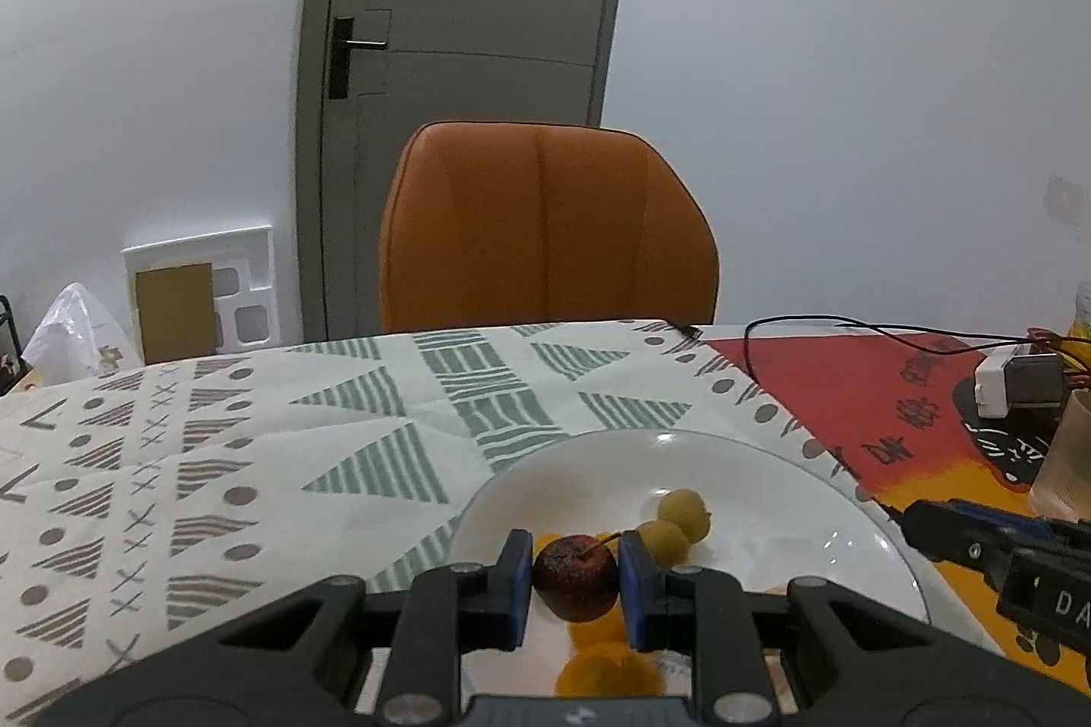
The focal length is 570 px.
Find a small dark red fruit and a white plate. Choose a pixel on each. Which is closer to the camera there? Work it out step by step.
Small dark red fruit: at (573, 568), depth ≈ 12.6 cm
White plate: at (783, 524), depth ≈ 27.5 cm
Comparison: 12.6 < 27.5
Answer: small dark red fruit
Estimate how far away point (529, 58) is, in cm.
138.8
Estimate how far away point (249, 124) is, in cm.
116.7
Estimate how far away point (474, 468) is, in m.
0.31
